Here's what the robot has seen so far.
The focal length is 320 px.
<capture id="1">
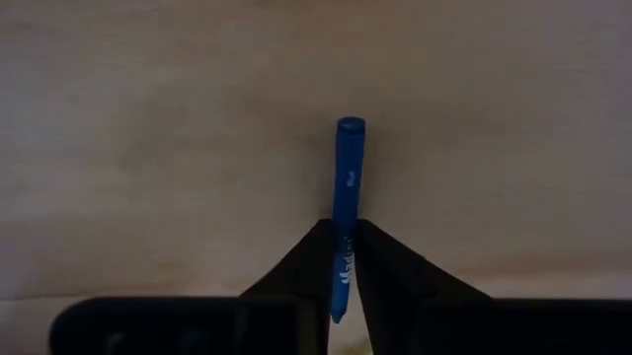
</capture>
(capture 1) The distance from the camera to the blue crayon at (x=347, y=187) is 95 millimeters.
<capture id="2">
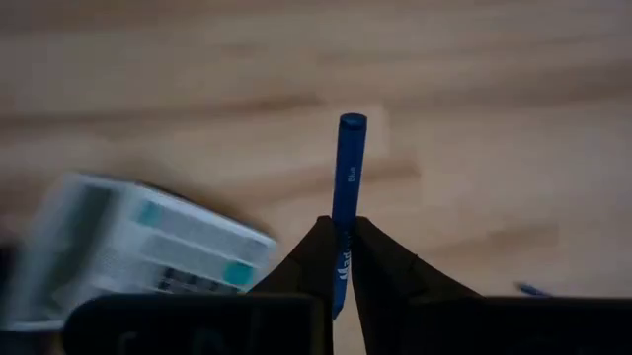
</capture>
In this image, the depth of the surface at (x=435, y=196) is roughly 277 millimeters.
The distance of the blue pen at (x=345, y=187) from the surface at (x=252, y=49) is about 168 millimeters.
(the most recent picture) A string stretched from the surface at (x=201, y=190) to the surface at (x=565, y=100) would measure 314 millimeters.
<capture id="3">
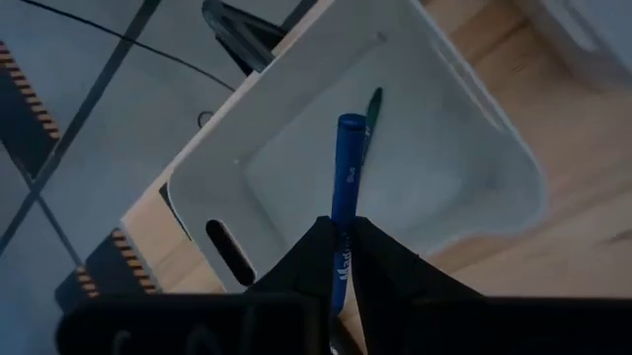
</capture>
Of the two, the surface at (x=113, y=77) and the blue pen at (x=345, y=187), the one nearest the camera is the blue pen at (x=345, y=187).
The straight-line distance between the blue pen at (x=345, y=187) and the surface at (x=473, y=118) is 152 millimeters.
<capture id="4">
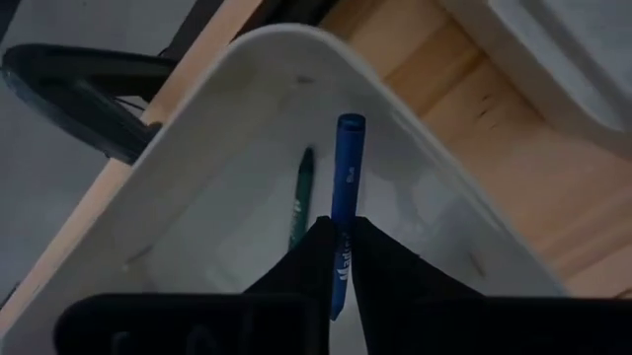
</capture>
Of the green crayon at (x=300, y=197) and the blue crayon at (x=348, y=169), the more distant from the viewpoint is the green crayon.
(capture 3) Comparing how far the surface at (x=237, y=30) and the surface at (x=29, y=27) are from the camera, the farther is the surface at (x=29, y=27).
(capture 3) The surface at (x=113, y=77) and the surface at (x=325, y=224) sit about 1802 millimeters from each other.
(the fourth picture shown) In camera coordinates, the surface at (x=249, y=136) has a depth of 168 millimeters.
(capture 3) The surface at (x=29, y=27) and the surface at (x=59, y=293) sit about 1665 millimeters from each other.
